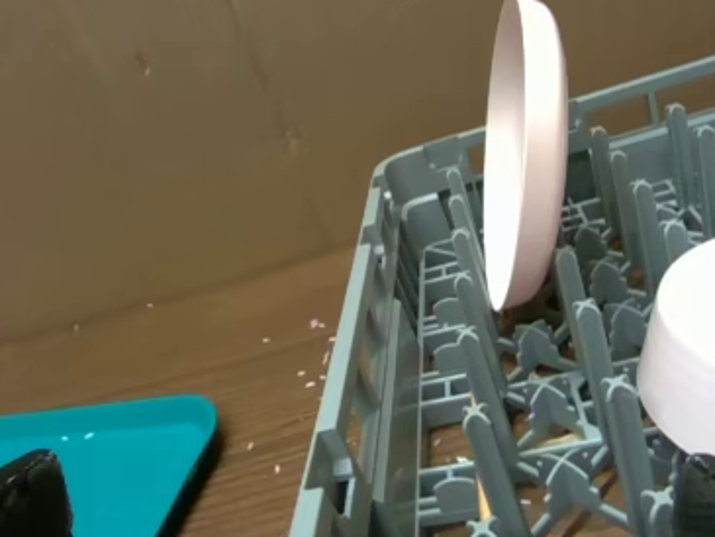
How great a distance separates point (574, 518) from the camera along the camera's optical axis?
11.25 inches

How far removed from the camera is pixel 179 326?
63.0cm

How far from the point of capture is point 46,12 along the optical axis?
563mm

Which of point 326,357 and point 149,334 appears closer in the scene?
point 326,357

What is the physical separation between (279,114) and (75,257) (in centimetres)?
28.1

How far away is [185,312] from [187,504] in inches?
11.26

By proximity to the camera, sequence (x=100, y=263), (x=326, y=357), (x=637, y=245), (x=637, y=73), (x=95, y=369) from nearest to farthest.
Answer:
(x=637, y=245) → (x=326, y=357) → (x=637, y=73) → (x=95, y=369) → (x=100, y=263)

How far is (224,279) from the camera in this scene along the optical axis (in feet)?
2.229

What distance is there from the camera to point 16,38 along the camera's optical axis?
1.891ft

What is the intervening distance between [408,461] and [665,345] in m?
0.137

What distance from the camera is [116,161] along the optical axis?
62.6 centimetres

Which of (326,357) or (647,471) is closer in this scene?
(647,471)

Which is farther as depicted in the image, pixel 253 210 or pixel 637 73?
pixel 253 210

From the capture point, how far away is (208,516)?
37.9 centimetres

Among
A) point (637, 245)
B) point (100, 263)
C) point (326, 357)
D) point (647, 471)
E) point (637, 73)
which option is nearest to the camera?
point (647, 471)

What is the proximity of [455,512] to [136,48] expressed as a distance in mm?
482

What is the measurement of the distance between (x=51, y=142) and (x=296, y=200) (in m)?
0.246

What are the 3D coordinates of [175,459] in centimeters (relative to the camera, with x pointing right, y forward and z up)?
(-12.3, 43.2, -12.9)

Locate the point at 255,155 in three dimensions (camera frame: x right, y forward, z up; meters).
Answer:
(-0.098, 0.610, 0.108)

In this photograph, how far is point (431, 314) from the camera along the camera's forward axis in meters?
0.470

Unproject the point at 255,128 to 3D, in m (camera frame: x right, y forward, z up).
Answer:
(-0.096, 0.597, 0.132)

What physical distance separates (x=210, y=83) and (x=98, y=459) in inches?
13.12

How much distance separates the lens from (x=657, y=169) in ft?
1.584
